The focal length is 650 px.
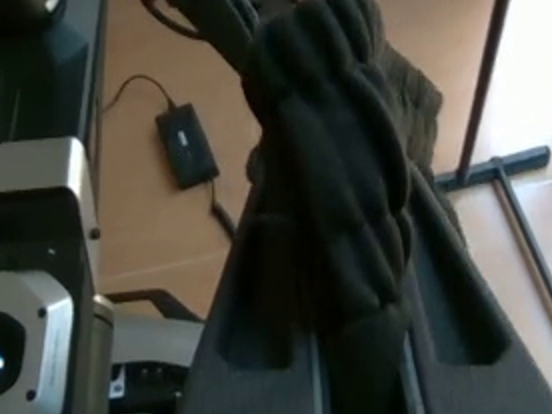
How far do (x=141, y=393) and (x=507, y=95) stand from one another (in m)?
1.02

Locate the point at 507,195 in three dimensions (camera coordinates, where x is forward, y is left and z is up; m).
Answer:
(1.350, -0.488, 0.027)

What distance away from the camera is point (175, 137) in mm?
1597

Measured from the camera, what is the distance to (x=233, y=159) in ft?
5.14

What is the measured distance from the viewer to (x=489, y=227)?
1.33 m

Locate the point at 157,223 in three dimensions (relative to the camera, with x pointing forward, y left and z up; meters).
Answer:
(1.520, 0.278, -0.036)

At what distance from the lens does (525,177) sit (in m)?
1.37

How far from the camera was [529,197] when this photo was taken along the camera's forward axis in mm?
1345

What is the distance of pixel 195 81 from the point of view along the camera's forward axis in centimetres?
170.2

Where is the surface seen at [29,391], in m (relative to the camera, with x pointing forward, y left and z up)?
(0.469, 0.178, -0.133)

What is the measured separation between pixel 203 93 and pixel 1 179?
116.9 cm

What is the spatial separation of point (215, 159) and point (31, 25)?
3.202 ft

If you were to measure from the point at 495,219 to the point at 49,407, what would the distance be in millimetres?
1074

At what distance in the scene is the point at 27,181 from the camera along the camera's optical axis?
0.54m

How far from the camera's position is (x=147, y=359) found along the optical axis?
1107 millimetres

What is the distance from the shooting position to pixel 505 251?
130.2cm
